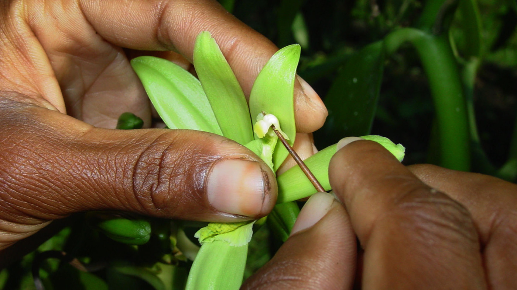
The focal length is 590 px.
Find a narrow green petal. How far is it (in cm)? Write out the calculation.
Pixel: (277, 94)
Edges: (274, 169), (281, 48)
Span in pixels = √((281 − 274)² + (169 − 48)²) = 121 px
Physical span ≈ 3.5 cm
Distance from the camera = focal length × physical span / span in pixels = 590 × 3.5 / 121 = 17.1 cm
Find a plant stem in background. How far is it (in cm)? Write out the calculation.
Pixel: (441, 93)
Edges: (417, 29), (467, 170)
Span in pixels = √((467 − 417)² + (170 − 29)²) = 150 px
Physical span ≈ 5.7 cm
Distance from the camera = focal length × physical span / span in pixels = 590 × 5.7 / 150 = 22.4 cm
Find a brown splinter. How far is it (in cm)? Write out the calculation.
Pixel: (299, 161)
Edges: (271, 125), (322, 192)
Span in pixels = √((322 − 271)² + (192 − 125)²) = 84 px
Physical span ≈ 2.4 cm
Distance from the camera = focal length × physical span / span in pixels = 590 × 2.4 / 84 = 16.9 cm
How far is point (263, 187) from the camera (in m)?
0.160
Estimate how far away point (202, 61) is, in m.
0.169
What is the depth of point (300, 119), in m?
0.193
